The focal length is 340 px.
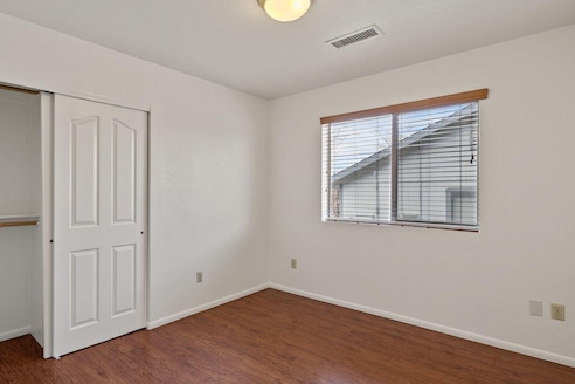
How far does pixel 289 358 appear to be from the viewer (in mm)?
2595

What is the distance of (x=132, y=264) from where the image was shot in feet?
9.64

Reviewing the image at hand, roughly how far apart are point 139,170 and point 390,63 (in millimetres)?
2575

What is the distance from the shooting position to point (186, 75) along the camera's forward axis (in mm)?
3404

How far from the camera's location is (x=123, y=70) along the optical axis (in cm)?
284

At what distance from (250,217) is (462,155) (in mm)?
2362

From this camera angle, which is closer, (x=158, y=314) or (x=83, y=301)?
(x=83, y=301)

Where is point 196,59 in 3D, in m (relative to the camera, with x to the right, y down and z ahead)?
(-0.84, -1.21, 3.04)

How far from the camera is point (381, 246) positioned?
3566mm

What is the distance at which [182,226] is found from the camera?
3368mm

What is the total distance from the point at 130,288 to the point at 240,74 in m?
2.37

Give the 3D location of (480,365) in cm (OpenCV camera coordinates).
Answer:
(142, 129, 261)

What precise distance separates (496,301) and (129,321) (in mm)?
3182

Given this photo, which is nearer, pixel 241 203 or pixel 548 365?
pixel 548 365

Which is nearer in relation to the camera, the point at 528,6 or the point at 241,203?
the point at 528,6

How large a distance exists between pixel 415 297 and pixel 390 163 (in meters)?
1.35

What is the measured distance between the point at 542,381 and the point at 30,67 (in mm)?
4186

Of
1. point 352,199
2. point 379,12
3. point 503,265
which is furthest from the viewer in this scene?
point 352,199

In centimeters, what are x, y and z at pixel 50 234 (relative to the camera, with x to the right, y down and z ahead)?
(-182, 33, 240)

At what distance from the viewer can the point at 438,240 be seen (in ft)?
10.6

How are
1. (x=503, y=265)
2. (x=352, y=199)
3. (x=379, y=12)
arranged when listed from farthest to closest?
(x=352, y=199) → (x=503, y=265) → (x=379, y=12)

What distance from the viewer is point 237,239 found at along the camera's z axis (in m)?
4.02

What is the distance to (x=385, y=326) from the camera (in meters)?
3.31
